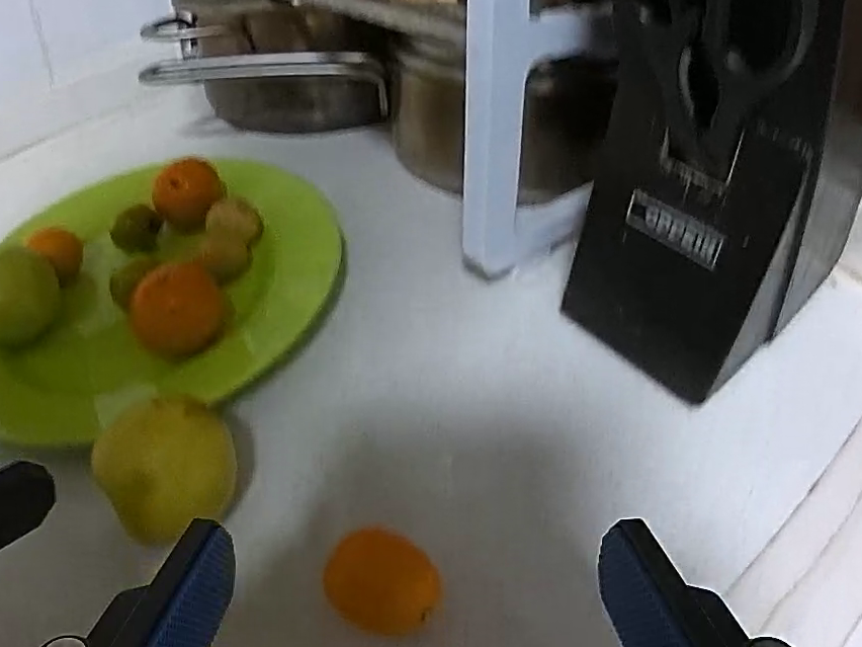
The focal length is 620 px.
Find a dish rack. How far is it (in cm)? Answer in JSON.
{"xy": [409, 15], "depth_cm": 24.2}
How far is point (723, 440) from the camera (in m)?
0.23
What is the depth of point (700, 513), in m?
0.21
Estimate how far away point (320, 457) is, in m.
0.23
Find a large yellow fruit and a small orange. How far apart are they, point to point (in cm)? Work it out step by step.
Large yellow fruit: at (163, 468), depth ~ 18.1 cm
Small orange: at (380, 579), depth ~ 17.3 cm
Difference across the image ~ 7.5 cm
Depth difference = 18.1 - 17.3 = 0.8 cm
Total distance = sqrt(difference across the image**2 + depth difference**2) = sqrt(7.5**2 + 0.8**2) = 7.5 cm
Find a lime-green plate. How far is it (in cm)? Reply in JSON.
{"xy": [287, 289], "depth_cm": 28.3}
